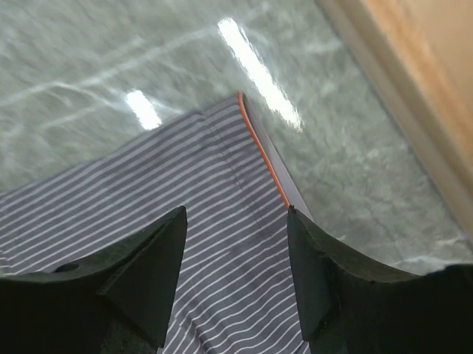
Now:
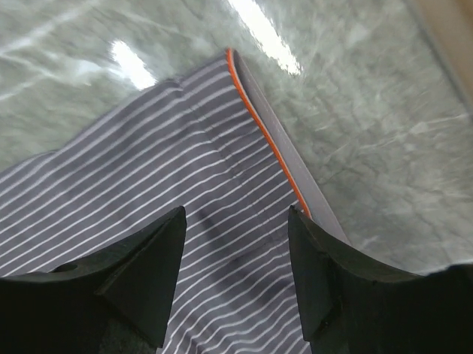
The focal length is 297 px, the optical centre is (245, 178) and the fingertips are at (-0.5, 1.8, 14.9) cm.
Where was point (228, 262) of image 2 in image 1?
[229, 252]
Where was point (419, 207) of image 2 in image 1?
[375, 213]
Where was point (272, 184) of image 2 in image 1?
[265, 189]
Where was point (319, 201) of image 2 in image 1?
[300, 205]
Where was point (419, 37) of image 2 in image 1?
[370, 91]
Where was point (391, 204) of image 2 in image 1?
[355, 210]
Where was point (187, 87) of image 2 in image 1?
[208, 115]
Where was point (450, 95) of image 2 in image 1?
[392, 131]
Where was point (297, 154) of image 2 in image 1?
[284, 169]
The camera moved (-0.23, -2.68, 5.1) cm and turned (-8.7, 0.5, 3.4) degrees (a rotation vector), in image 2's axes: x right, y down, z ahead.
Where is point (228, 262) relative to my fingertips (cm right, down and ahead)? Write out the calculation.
Match in image 1: (229, 252)
Lens distortion: small
Corrected for the turn = (229, 252) rotated by (8.7, -0.5, -3.4) degrees = (230, 206)
Shift in y = 206 - 262 = -56 px
Pixels from centre = 206 - 178 = 28 px
Depth = (focal length * move down - pixels from centre * move ahead) / shift = (297 * (-2.68) - 28 * 5.1) / (-56) = (-795.96 - 142.8) / (-56) = -938.76 / (-56) = 16.8 cm
Right of the camera = (x - centre x) * depth / focal length = (228 - 245) * 16.8 / 297 = -1.0 cm
Down from the camera = (y - centre y) * depth / focal length = (262 - 178) * 16.8 / 297 = 4.8 cm
Offset = (right, down, depth) - fingertips = (-1.0, 4.8, 16.8) - (-0.5, 1.8, 14.9) = (-0.5, 3.0, 1.9) cm
Between the fingers? no
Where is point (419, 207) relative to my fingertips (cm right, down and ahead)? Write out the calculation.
Match in image 1: (375, 213)
Lens distortion: small
Corrected for the turn = (375, 213) rotated by (8.7, -0.5, -3.4) degrees = (372, 160)
Shift in x = 372 - 419 = -47 px
Pixels from centre = 372 - 245 = 127 px
Depth = (focal length * move right - pixels from centre * move ahead) / shift = (297 * (-0.23) - 127 * 5.1) / (-47) = (-68.31 - 647.7) / (-47) = -716.01 / (-47) = 15.2 cm
Right of the camera = (x - centre x) * depth / focal length = (419 - 245) * 15.2 / 297 = 8.9 cm
Down from the camera = (y - centre y) * depth / focal length = (207 - 178) * 15.2 / 297 = 1.5 cm
Offset = (right, down, depth) - fingertips = (8.9, 1.5, 15.2) - (-0.5, 1.8, 14.9) = (9.4, -0.3, 0.3) cm
Between the fingers? no
